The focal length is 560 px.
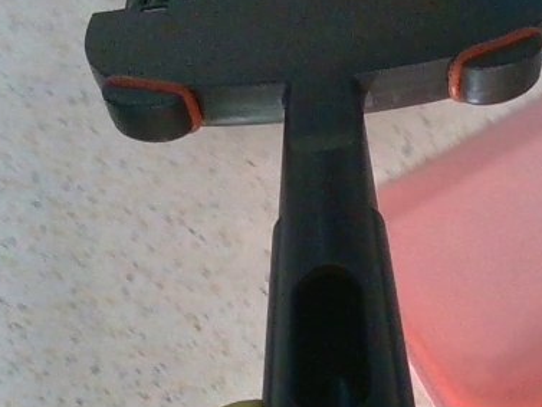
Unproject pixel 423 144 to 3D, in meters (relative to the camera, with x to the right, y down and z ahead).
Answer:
(0.067, -0.026, 0.243)

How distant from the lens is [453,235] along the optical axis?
24.6 cm

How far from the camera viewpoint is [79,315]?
27.1 cm

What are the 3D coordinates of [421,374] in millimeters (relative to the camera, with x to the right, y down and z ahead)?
(72, 82, 257)

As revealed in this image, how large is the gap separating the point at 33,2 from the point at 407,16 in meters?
0.170

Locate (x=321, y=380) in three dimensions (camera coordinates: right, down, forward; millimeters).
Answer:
(8, 28, 87)

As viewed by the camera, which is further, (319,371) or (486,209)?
(486,209)

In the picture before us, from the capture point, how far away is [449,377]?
256 mm

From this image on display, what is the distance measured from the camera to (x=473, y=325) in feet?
0.823

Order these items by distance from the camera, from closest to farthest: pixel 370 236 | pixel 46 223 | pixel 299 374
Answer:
1. pixel 299 374
2. pixel 370 236
3. pixel 46 223

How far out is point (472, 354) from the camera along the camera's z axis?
253mm

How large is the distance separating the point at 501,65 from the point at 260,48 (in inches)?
2.58

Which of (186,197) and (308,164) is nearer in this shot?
(308,164)

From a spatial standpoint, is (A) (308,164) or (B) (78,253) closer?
(A) (308,164)

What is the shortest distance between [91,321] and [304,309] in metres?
0.199

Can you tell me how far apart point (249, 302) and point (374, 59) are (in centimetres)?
14.5

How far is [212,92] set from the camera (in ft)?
0.511

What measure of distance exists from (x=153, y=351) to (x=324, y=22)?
0.177 metres

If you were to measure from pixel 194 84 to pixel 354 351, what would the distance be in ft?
0.304

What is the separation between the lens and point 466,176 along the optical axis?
0.242m

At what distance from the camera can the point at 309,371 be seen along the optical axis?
88mm

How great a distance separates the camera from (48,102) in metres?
0.258

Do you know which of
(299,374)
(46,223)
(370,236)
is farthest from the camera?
(46,223)
